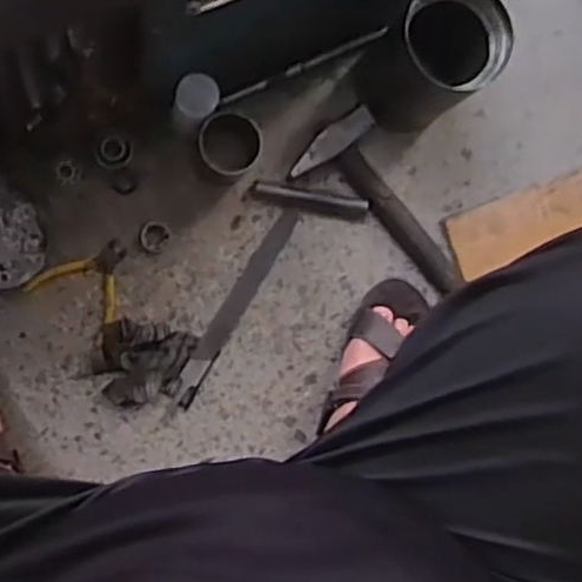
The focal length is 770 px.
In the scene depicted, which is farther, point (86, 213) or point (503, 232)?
point (503, 232)

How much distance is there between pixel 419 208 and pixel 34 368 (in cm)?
50.5

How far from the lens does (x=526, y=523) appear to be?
1.687 feet

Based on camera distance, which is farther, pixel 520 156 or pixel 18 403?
pixel 520 156

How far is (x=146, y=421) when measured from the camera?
89.0 cm

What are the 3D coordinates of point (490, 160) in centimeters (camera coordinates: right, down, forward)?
(25.5, -16.7, 101.4)

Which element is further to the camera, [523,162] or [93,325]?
[523,162]

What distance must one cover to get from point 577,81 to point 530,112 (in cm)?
7.3

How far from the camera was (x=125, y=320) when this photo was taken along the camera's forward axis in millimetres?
863

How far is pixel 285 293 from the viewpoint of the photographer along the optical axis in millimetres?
937

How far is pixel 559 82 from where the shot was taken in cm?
101.6

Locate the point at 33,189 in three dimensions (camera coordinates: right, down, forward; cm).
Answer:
(-29.3, -11.5, 86.0)

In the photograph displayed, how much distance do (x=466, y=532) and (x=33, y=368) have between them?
0.551 meters

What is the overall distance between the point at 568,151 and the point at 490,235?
0.161 metres

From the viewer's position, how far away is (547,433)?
49.7 cm

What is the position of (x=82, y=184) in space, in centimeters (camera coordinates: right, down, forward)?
(-24.0, -12.4, 87.8)

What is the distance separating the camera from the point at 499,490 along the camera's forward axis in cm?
51.2

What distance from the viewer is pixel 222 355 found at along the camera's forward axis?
35.93 inches

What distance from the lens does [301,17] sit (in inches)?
40.84

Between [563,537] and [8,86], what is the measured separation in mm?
646

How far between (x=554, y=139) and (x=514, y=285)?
568 mm
